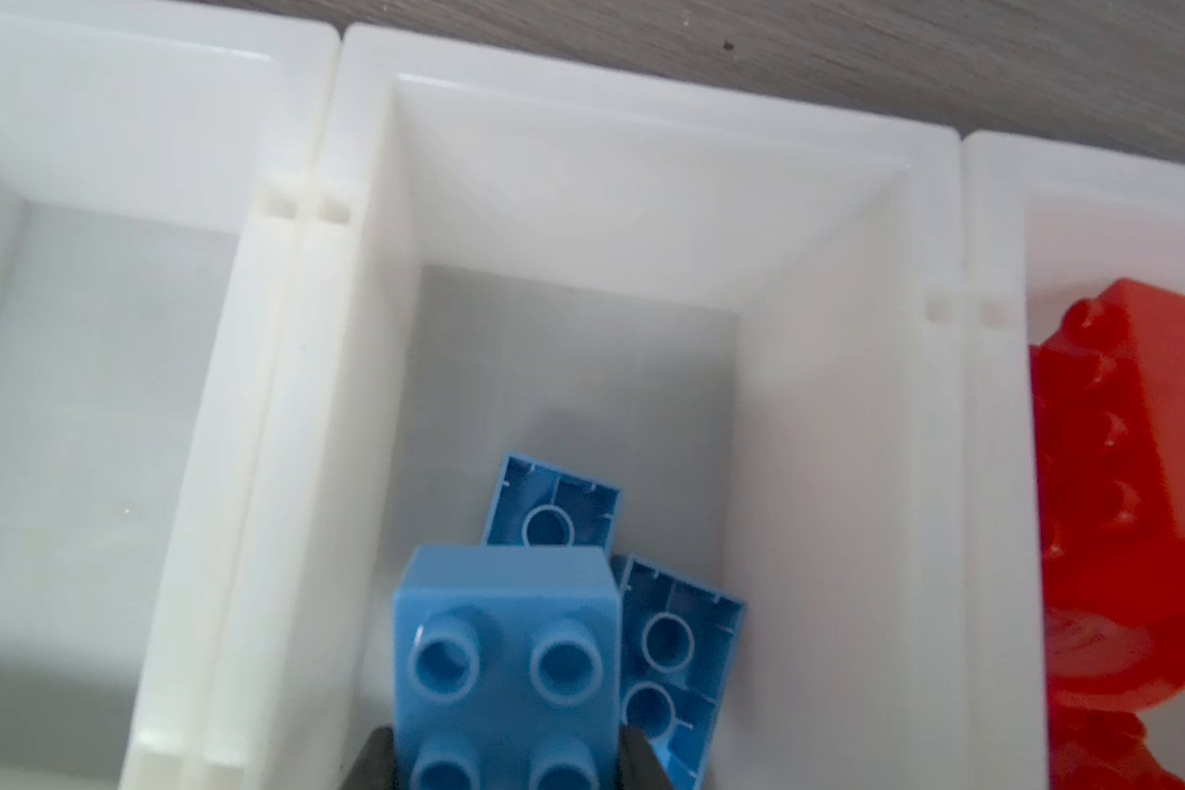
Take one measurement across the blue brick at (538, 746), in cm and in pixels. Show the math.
True size ≈ 2.9 cm
Edge pixels: (397, 746), (616, 746)
Size in pixels = 616 − 397 = 219 px
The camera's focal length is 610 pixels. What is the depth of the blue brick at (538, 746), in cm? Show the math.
Depth = focal length × true size ÷ size in pixels = 610 × 2.9 ÷ 219 = 8.1 cm
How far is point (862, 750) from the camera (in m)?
0.108
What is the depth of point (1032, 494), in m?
0.104
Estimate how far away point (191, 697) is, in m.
0.092
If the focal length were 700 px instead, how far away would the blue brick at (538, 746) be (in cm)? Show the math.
Depth = focal length × true size ÷ size in pixels = 700 × 2.9 ÷ 219 = 9.3 cm
